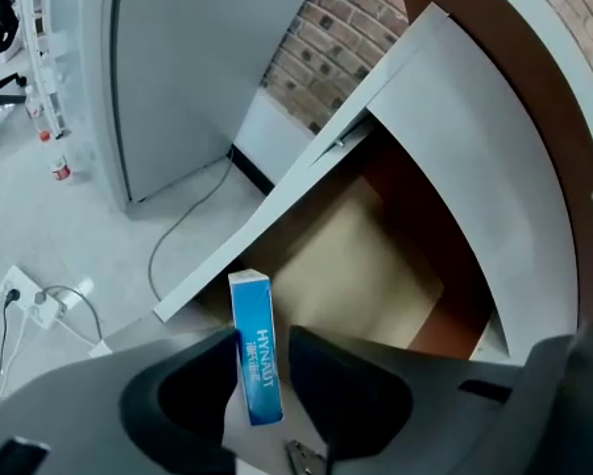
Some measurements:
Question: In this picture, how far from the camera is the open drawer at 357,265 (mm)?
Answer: 265 mm

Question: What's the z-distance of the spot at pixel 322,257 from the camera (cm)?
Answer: 24.9 cm

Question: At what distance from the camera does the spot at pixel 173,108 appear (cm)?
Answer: 41.6 cm

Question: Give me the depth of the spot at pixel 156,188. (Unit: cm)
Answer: 63.8 cm

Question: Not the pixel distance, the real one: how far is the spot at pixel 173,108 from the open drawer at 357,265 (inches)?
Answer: 22.8 in

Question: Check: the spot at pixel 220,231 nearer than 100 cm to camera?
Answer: yes

